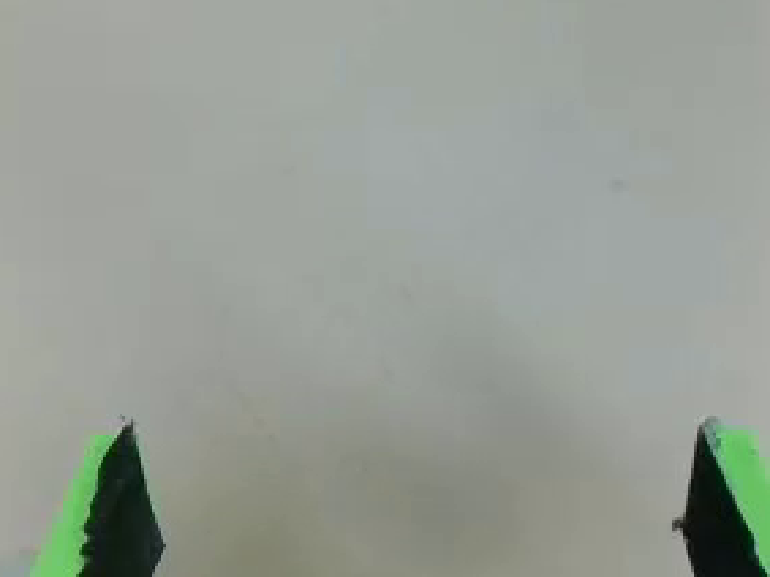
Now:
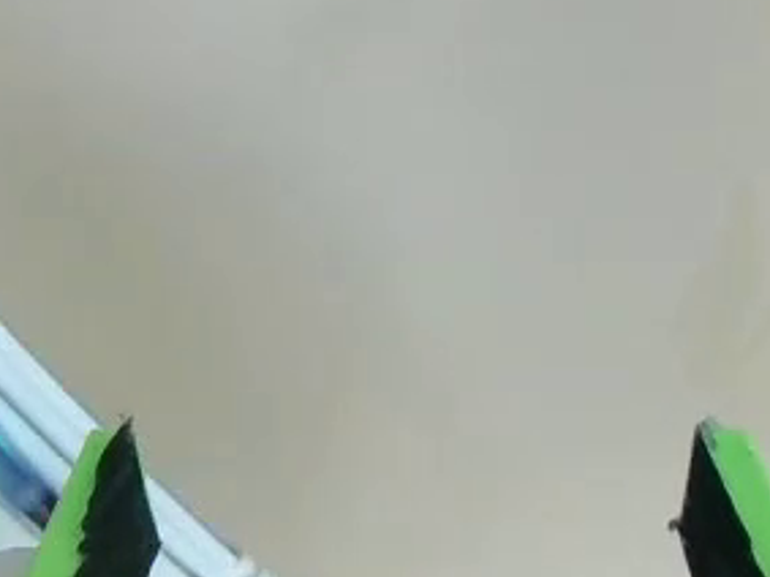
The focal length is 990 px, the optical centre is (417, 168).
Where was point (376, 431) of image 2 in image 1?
out of view
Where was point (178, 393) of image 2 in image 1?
out of view
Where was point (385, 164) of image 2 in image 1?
out of view
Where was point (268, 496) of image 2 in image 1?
out of view
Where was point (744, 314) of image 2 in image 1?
out of view
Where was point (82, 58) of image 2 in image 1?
out of view
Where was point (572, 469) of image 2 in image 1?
out of view
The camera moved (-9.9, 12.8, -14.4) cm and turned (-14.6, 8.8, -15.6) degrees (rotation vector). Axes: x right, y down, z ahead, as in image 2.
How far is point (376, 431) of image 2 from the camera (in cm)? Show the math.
In image 1: out of view, so can't triangulate
Depth ≈ 41.6 cm
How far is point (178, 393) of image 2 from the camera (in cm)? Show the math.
In image 1: out of view, so can't triangulate
Depth ≈ 38.7 cm
